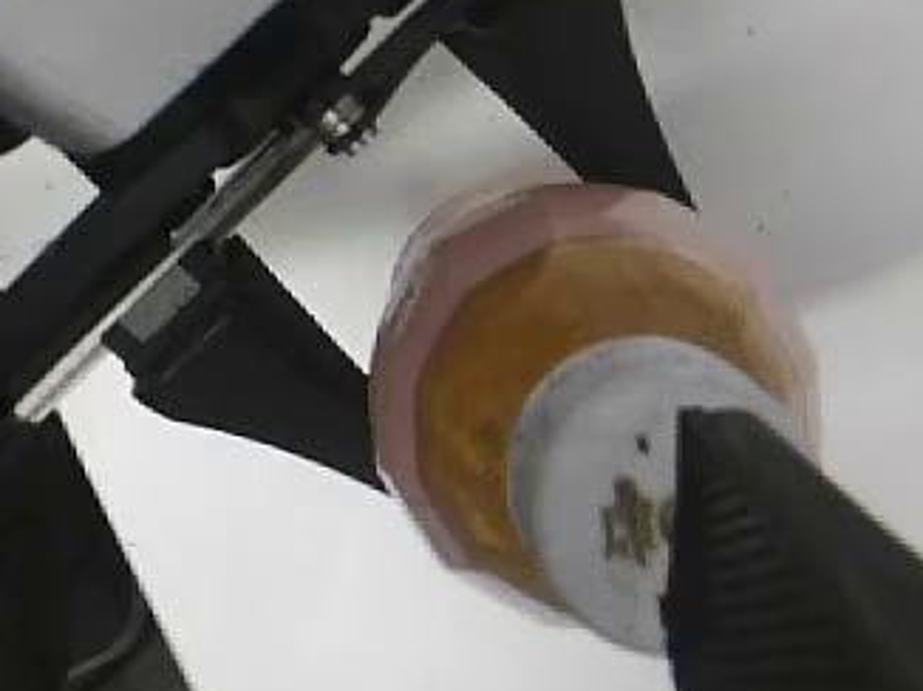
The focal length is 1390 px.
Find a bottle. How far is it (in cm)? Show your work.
Location: (564, 315)
Endpoints: (448, 562), (701, 228)
Apparent size = √((701 − 448)² + (562 − 228)²) = 419 px
Physical size ≈ 5.5 cm
Distance from the camera = focal length × physical size ÷ apparent size = 1390 × 5.5 ÷ 419 = 18.2 cm
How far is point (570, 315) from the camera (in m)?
0.171
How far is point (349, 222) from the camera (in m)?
0.351
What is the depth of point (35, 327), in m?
0.215
